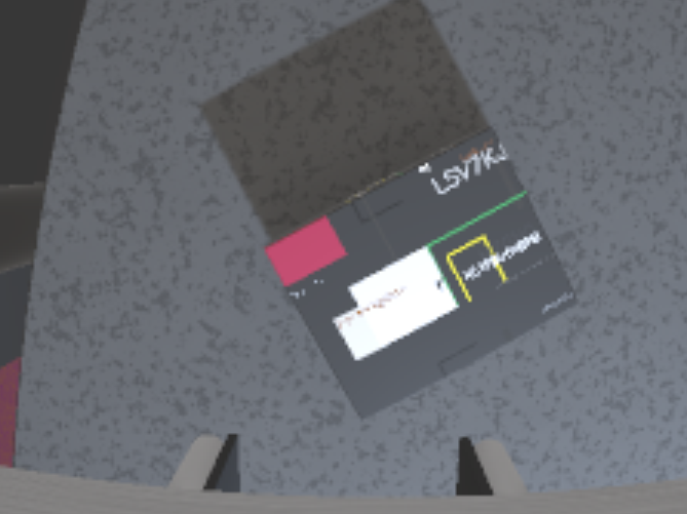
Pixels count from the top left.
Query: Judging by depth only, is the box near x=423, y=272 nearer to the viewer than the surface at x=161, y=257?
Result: Yes.
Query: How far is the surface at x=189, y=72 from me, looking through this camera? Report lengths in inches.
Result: 14.3 in.
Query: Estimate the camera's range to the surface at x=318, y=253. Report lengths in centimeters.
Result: 32.6 cm.
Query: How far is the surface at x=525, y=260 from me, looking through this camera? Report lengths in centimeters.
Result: 32.6 cm.
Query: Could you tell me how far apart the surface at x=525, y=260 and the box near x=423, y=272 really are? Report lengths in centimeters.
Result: 5.2 cm.
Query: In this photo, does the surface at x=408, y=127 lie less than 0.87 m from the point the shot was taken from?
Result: Yes.
